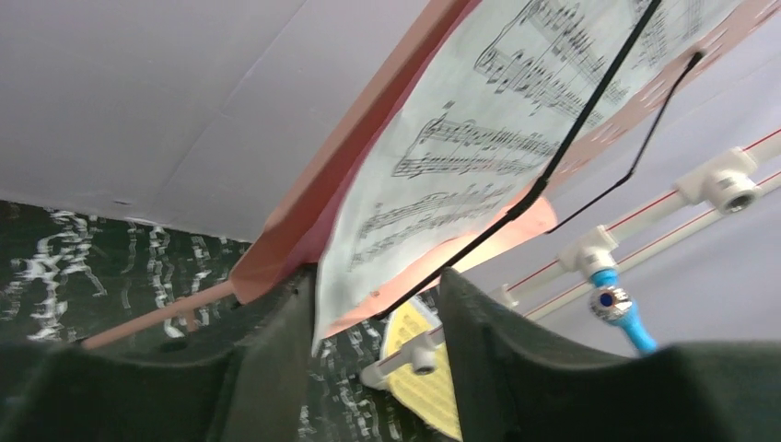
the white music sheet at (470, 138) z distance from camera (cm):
15
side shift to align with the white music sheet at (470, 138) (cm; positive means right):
3
